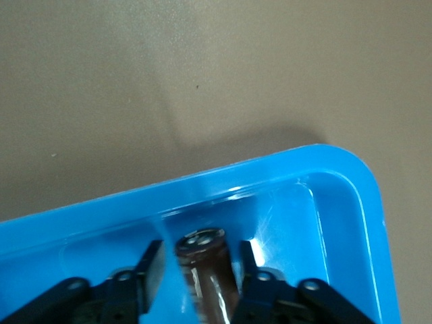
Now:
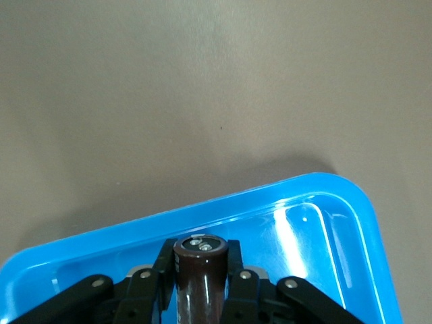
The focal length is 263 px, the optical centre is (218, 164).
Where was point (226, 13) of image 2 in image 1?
out of view
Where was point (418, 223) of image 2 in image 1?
[409, 205]
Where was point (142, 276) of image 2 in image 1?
on the gripper
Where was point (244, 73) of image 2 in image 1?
[226, 18]
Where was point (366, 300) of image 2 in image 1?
[359, 292]
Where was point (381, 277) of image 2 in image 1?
[381, 266]
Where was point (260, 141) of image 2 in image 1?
[243, 106]
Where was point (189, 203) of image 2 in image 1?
[152, 182]
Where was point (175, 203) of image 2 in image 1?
[134, 182]
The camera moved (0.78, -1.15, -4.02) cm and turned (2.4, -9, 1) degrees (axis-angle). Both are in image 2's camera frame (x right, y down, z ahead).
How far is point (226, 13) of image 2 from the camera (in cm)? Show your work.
Same point in image 1: out of view, so can't triangulate
Depth by eye ≈ 18.9 cm
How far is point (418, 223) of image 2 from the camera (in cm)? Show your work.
Same point in image 1: (409, 205)
Lens distortion: small
Without the rotation = (409, 205) rotated by (-2.4, 9, -1) degrees = (484, 219)
Shift in x = 484 − 418 = 66 px
Pixels from centre = 484 − 218 = 266 px
Depth = (focal length × move right − pixels from centre × move ahead) ÷ shift = (263 × 0.78 − 266 × (-4.02)) ÷ 66 = (205.14 − (-1069.32)) ÷ 66 = 1274.46 ÷ 66 = 19.3 cm
